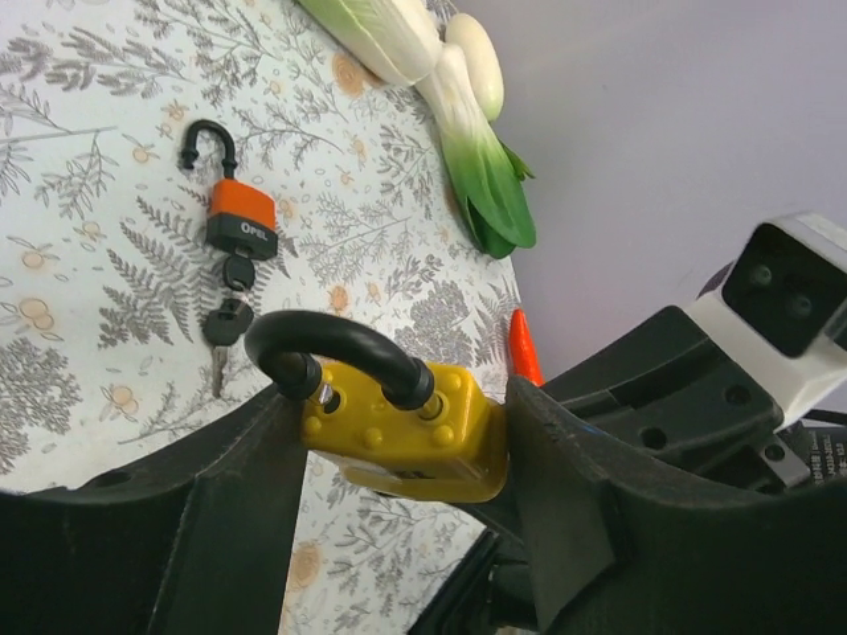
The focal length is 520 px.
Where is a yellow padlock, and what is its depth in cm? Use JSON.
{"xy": [447, 457], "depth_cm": 11.3}
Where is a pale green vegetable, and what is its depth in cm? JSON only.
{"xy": [466, 32], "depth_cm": 59.5}
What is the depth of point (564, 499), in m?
0.088
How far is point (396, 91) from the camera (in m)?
0.527
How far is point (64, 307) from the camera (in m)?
0.258
